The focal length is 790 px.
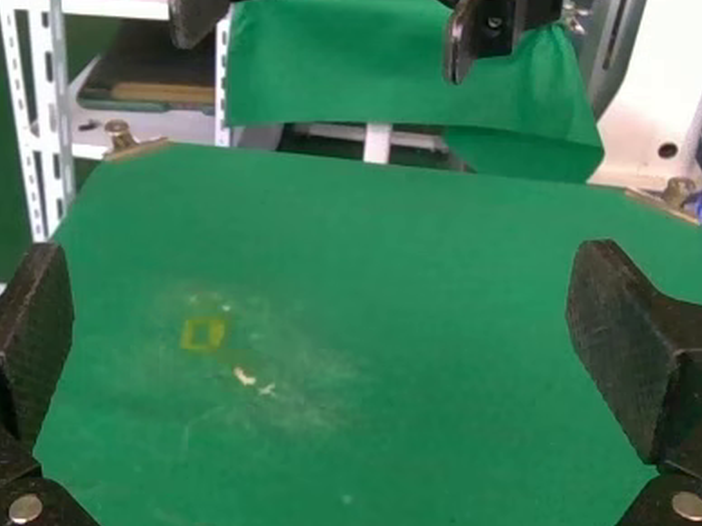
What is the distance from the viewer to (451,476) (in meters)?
0.515

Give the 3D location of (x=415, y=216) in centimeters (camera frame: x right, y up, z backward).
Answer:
(5.8, 4.5, -74.3)

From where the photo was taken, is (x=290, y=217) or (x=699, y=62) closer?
(x=290, y=217)

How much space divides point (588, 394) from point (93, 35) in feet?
8.775

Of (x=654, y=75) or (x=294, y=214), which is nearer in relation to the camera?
(x=294, y=214)

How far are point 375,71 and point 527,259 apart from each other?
748 mm

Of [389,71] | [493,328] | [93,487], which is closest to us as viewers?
[93,487]

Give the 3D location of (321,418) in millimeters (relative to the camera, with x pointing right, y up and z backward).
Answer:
(-21, -103, -535)

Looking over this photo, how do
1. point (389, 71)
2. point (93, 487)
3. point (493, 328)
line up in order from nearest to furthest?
point (93, 487) → point (493, 328) → point (389, 71)

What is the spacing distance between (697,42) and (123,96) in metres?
1.316

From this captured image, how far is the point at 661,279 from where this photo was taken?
0.713 meters

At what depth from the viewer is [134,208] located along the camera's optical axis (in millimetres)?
696

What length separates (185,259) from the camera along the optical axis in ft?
2.130

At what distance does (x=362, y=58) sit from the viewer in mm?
1356

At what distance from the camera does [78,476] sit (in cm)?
47.2

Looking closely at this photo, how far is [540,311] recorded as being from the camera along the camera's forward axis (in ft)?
2.149

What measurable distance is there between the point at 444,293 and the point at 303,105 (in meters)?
0.817

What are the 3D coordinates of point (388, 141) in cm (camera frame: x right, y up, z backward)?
(6.7, 23.0, -149.4)

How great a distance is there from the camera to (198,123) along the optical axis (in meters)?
1.833

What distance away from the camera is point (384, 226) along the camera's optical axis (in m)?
0.723

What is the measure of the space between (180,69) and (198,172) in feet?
4.149

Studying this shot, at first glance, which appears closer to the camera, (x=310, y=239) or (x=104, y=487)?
(x=104, y=487)

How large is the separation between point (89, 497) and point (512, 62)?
1.120m
